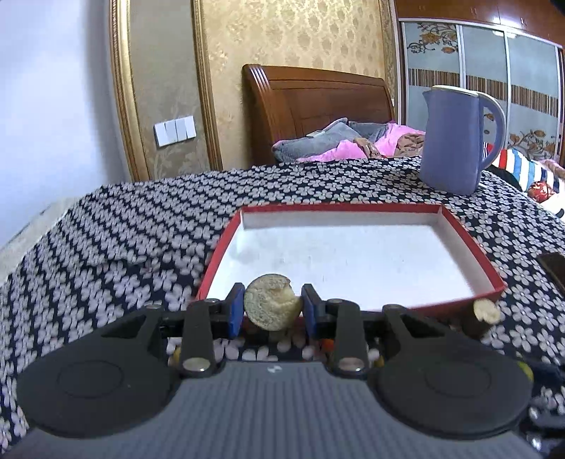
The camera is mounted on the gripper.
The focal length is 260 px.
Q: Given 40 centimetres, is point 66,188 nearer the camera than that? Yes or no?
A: no
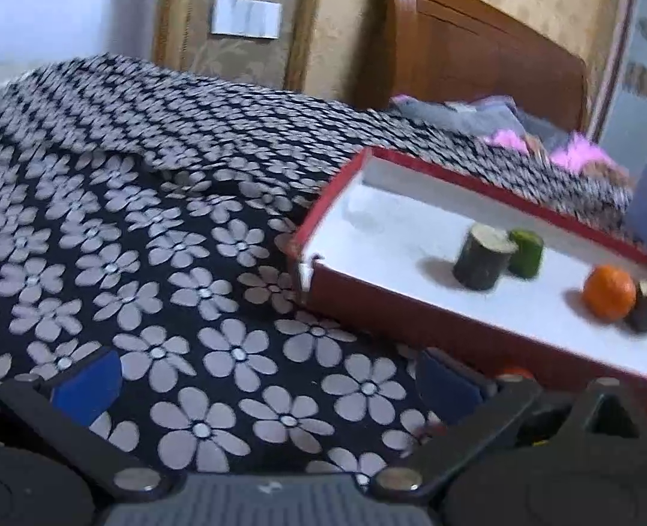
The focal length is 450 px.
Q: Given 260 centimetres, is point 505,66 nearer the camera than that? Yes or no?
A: yes
